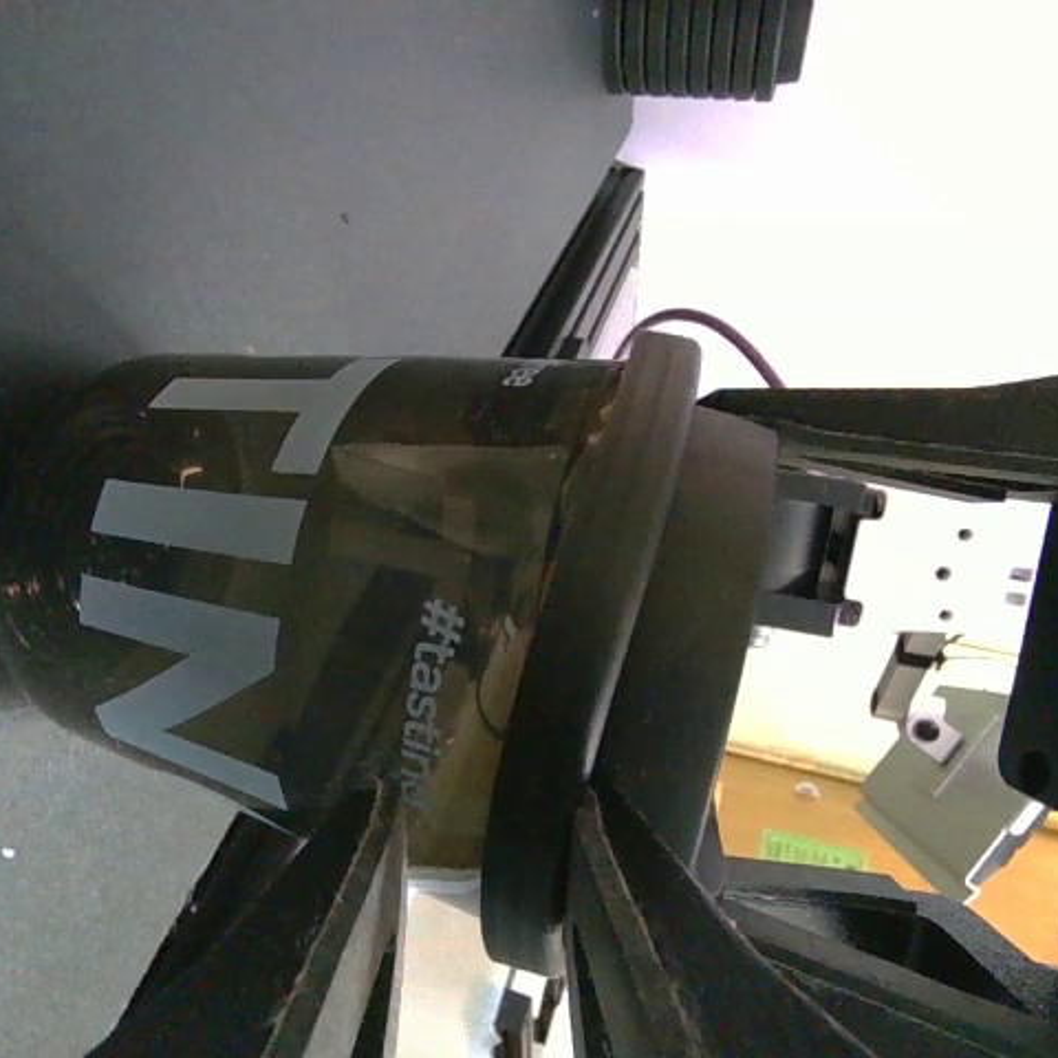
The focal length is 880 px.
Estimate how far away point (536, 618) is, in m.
0.09
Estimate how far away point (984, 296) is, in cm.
61.1
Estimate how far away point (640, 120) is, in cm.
60.1
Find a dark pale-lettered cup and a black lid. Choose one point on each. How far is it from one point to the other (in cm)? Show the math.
Dark pale-lettered cup: pixel (252, 596), depth ≈ 10.4 cm
Black lid: pixel (616, 574), depth ≈ 8.8 cm
Gap in the image plane ≈ 4.1 cm
Depth gap = 10.4 − 8.8 = 1.6 cm
Total distance = √(gap in the image plane² + depth gap²) = √(4.1² + 1.6²) = 4.4 cm
